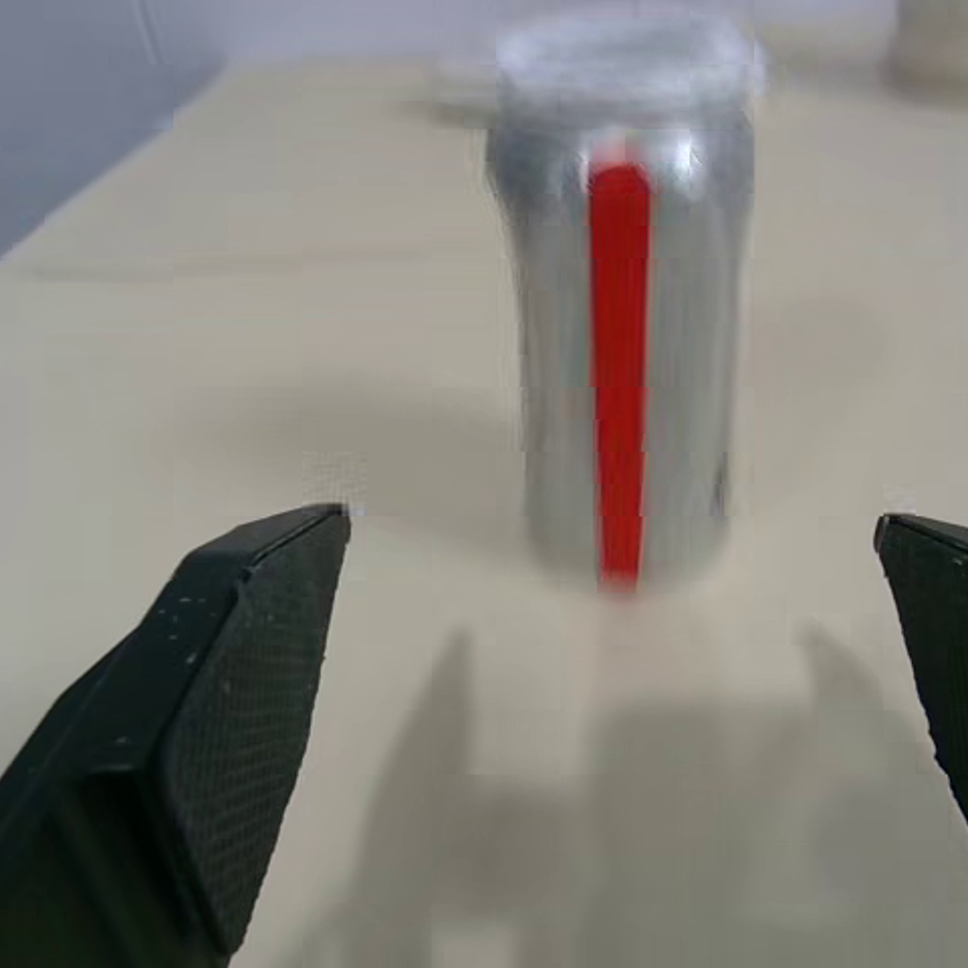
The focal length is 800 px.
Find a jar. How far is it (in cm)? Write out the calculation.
Location: (622, 386)
Endpoints: (518, 297), (738, 301)
Size in pixels = √((738 − 518)² + (301 − 297)²) = 220 px
True size ≈ 4.2 cm
Distance from the camera = focal length × true size / size in pixels = 800 × 4.2 / 220 = 15.3 cm
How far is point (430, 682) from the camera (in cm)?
16.4
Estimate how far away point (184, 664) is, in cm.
6.3
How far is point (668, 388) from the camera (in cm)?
15.3
